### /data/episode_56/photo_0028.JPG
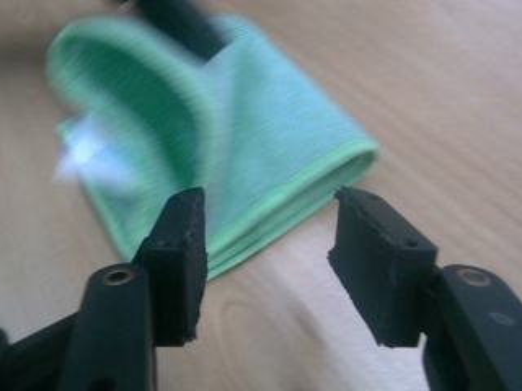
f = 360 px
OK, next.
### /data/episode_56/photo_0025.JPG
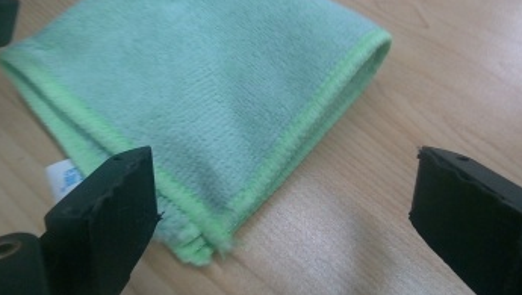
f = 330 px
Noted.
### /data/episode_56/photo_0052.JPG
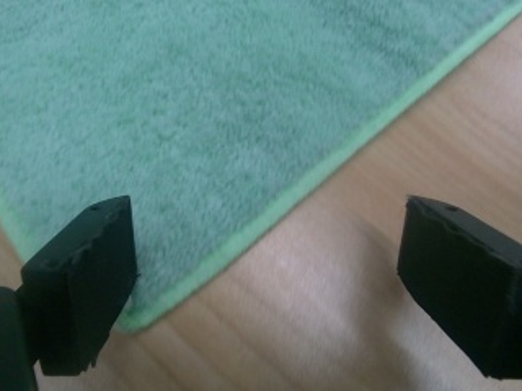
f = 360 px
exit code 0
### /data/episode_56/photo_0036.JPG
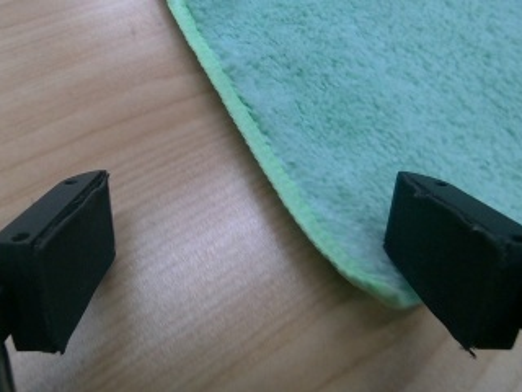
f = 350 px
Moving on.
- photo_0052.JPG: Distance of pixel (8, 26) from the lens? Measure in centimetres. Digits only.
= 13.9
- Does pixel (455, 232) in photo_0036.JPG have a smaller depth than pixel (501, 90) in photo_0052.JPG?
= Yes.
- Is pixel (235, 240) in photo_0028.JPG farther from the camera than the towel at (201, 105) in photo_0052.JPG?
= Yes.
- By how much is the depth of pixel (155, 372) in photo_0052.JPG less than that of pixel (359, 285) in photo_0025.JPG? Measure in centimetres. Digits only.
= 2.0
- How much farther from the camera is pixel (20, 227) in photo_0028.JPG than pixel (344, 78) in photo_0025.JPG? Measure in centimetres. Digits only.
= 5.3
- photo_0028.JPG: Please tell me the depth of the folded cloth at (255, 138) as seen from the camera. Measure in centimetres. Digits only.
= 16.5
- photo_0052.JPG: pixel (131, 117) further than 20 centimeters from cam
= No.
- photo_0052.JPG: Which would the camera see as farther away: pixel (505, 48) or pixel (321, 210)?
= pixel (505, 48)
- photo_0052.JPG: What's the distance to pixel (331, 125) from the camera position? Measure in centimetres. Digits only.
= 12.9
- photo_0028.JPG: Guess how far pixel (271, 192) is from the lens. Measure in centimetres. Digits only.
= 15.1
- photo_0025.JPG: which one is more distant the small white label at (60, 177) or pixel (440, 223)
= small white label at (60, 177)
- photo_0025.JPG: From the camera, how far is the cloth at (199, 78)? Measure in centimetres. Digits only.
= 12.8
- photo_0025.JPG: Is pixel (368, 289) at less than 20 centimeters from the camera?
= Yes.
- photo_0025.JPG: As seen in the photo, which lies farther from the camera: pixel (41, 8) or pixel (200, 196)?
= pixel (41, 8)
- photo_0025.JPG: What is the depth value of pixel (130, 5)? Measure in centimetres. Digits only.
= 14.5
